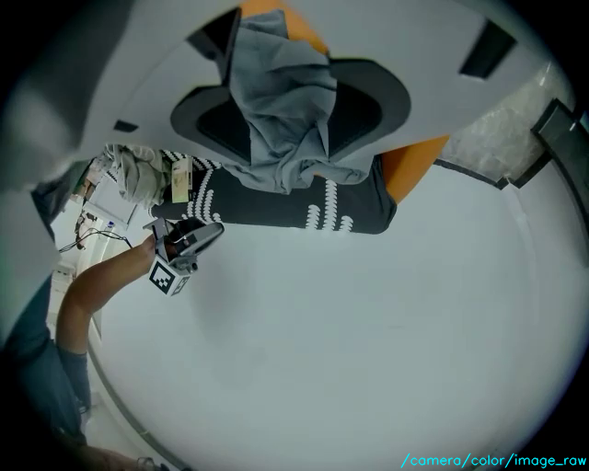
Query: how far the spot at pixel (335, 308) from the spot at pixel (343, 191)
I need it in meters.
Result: 0.447 metres
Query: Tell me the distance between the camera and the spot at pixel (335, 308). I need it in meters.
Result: 0.478 metres
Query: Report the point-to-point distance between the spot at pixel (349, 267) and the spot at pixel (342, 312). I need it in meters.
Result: 0.177 metres
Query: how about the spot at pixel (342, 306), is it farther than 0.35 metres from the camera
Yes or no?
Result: Yes
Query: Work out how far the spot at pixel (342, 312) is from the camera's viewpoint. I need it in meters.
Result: 0.467 metres
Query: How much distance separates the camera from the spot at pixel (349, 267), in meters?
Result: 0.522 metres
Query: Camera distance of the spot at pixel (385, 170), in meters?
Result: 0.432 metres
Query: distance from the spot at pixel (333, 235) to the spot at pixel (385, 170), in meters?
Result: 0.332 metres
